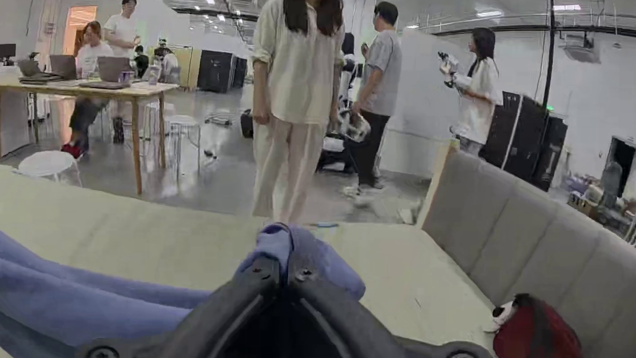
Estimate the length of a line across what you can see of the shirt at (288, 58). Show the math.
Real size ≈ 40.0 cm
Edge pixels: (253, 50), (334, 69)
Size in pixels = √((334 − 253)² + (69 − 50)²) = 83 px
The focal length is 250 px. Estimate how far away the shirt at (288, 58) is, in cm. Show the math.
Depth = focal length × real size / size in pixels = 250 × 40.0 / 83 = 120.5 cm
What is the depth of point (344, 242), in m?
0.78
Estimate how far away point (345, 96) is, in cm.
267.2
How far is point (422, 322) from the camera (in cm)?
45.1
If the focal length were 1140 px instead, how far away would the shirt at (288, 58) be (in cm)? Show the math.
Depth = focal length × real size / size in pixels = 1140 × 40.0 / 83 = 549.4 cm
